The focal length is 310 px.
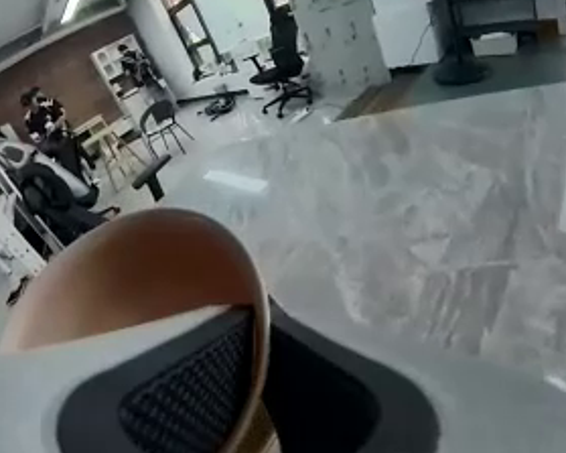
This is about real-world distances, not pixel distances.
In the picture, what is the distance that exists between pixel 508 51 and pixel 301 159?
263.5cm

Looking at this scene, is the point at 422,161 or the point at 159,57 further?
the point at 159,57

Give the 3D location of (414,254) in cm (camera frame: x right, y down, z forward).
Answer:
(9.0, 2.1, 20.7)

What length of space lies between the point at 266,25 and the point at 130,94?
297.8cm

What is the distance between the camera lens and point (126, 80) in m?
4.919

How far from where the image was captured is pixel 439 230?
0.212m

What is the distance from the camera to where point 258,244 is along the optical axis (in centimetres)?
27.8

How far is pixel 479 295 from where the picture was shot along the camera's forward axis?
0.168 m

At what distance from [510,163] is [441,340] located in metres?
0.162

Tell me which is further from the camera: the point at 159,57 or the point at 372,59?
the point at 159,57

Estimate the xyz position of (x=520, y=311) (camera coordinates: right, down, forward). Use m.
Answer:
(0.129, 0.052, 0.150)

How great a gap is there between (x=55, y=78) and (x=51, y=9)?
1.318 metres

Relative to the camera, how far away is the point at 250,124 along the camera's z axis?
11.947 ft

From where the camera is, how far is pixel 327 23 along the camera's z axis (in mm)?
2584

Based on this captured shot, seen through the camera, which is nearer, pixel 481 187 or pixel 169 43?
pixel 481 187

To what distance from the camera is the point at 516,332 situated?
0.145m

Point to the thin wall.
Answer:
(126, 265)

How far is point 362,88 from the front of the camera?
2.916 m
